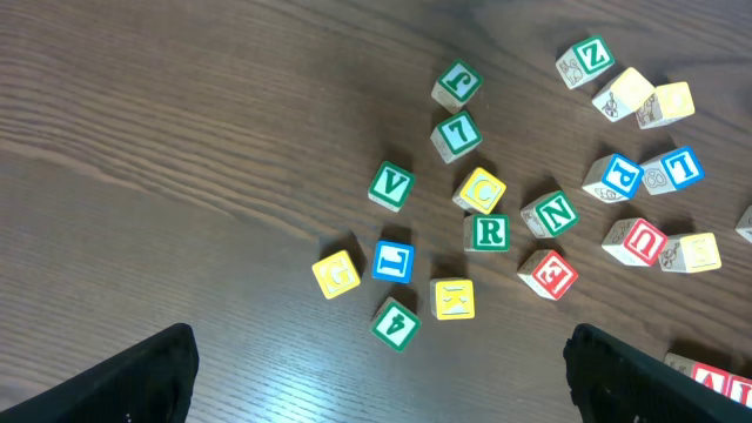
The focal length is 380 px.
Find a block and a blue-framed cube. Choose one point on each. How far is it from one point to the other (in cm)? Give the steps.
Block: at (585, 60), depth ≈ 33.2 cm
Blue-framed cube: at (395, 254), depth ≈ 30.7 cm
Offset across the image ≈ 23.7 cm
Depth offset = 33.2 - 30.7 = 2.5 cm
Total distance = sqrt(offset across the image^2 + depth offset^2) = sqrt(23.7^2 + 2.5^2) = 23.8 cm
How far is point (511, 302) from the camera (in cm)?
33.6
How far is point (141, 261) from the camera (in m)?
0.329
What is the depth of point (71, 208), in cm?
33.2
